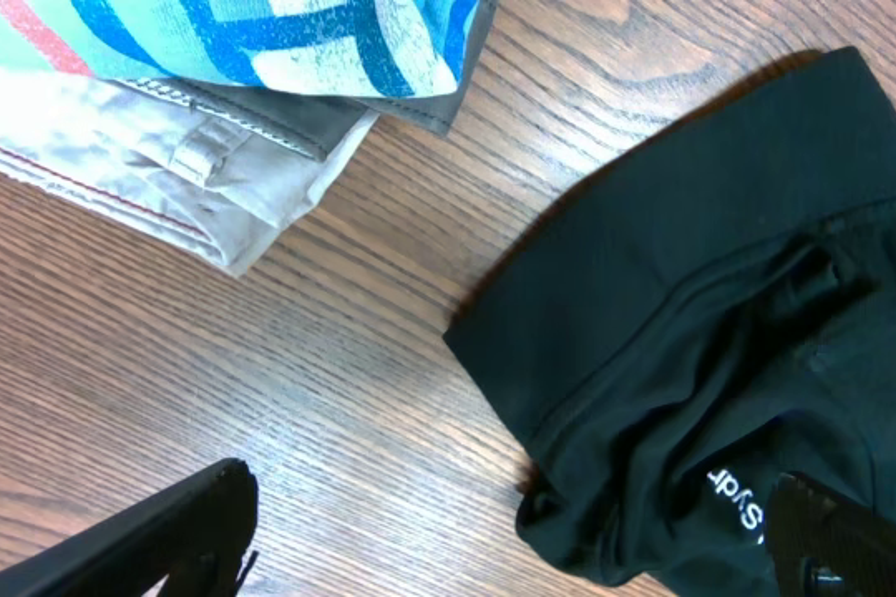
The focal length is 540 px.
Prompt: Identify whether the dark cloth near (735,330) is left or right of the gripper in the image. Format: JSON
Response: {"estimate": "right"}

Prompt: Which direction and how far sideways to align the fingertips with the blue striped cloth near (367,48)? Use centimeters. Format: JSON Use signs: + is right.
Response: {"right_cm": -3.1}

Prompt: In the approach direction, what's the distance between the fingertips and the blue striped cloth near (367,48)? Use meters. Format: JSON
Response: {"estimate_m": 0.056}

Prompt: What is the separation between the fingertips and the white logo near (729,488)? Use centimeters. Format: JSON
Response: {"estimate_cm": 14.2}

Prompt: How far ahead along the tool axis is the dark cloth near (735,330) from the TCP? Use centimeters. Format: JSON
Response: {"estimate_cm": 11.6}

